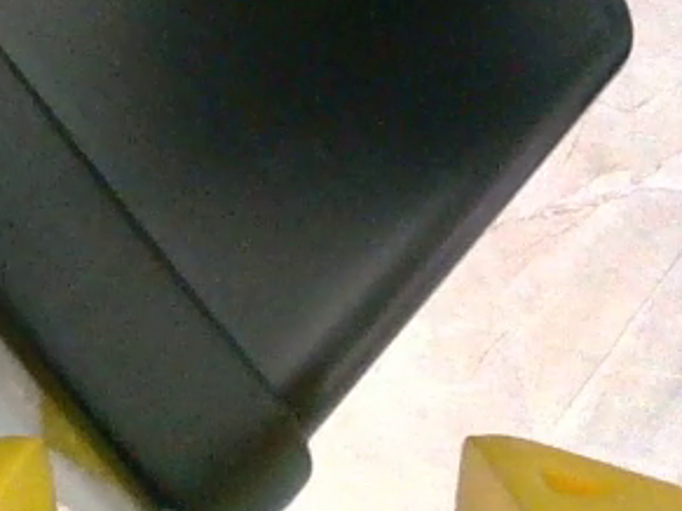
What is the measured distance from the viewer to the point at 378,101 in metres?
0.096

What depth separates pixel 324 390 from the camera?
91 mm

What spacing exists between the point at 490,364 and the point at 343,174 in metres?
0.242

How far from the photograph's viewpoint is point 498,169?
0.105 meters

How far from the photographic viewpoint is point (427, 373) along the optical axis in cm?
31.2

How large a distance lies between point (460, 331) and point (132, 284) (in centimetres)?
25.1

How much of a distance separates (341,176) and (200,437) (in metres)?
0.029

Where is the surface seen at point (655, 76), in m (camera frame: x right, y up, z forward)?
(0.126, 0.073, 0.377)

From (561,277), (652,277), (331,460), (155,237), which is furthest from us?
(652,277)

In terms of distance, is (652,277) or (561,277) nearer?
(561,277)

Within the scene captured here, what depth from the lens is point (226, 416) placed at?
3.22 inches

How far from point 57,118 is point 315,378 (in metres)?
0.035

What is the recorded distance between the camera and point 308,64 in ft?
0.296

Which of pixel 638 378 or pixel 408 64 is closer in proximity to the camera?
pixel 408 64

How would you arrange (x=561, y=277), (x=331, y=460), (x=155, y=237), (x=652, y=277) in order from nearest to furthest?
(x=155, y=237) → (x=331, y=460) → (x=561, y=277) → (x=652, y=277)

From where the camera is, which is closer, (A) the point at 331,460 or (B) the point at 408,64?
(B) the point at 408,64

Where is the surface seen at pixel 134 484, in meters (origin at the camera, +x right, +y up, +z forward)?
(-0.017, -0.019, 0.079)

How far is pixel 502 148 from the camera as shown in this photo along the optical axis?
0.105 metres

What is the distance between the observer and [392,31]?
0.097 metres

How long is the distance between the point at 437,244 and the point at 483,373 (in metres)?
0.231

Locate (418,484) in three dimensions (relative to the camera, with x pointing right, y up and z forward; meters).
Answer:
(0.024, -0.072, 0.308)

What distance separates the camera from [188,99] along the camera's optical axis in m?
0.082

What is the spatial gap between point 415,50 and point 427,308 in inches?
8.62
